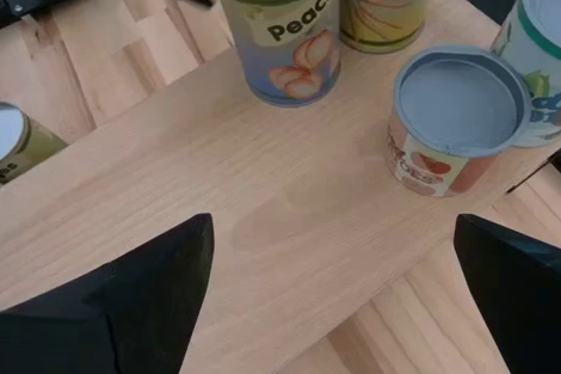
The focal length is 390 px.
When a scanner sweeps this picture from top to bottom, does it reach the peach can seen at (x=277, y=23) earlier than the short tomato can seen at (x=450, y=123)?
Yes.

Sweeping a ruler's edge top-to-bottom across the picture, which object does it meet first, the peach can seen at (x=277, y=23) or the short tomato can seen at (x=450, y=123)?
The peach can.

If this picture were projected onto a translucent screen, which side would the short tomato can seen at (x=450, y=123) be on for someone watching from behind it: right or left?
Left.

